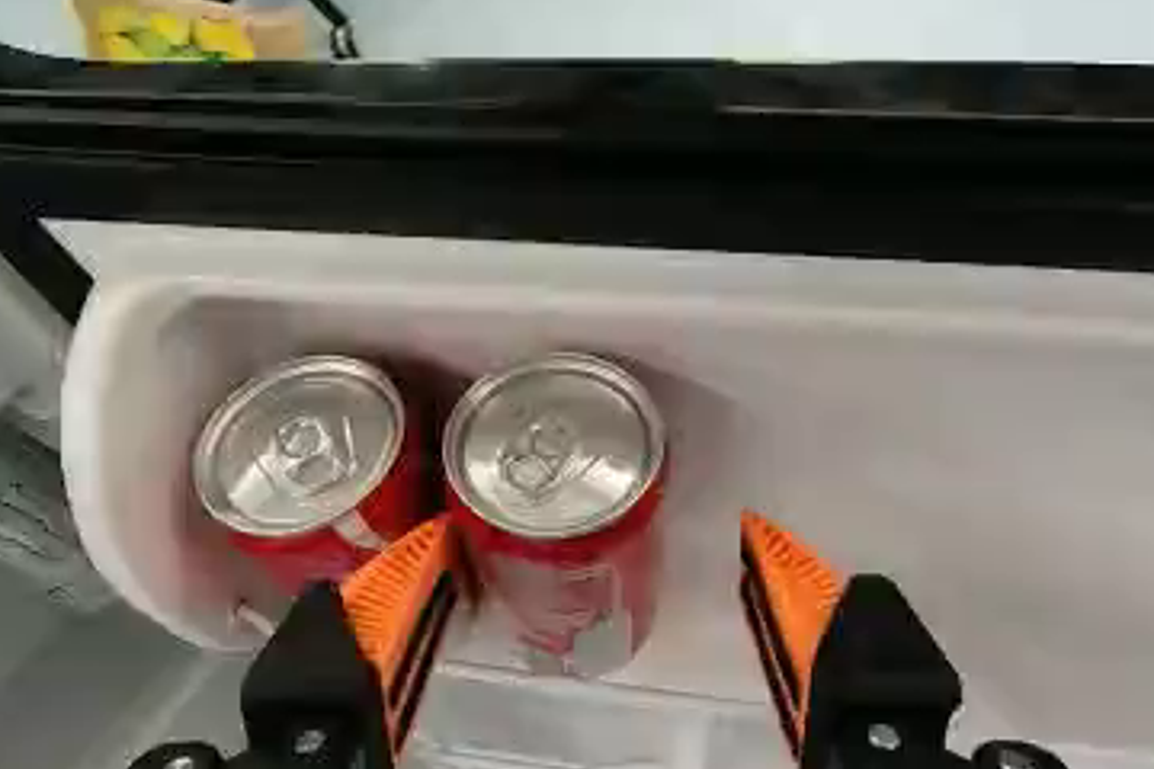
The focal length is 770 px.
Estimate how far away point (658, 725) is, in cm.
30.2
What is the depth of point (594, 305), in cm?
17.4
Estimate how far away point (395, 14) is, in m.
1.734
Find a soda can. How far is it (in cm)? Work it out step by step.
Position in the image: (556, 440)
Edges: (456, 514), (655, 514)
Apparent size = 655 − 456 = 199 px
Actual size ≈ 4.7 cm
Distance = focal length × actual size ÷ apparent size = 770 × 4.7 ÷ 199 = 18.2 cm
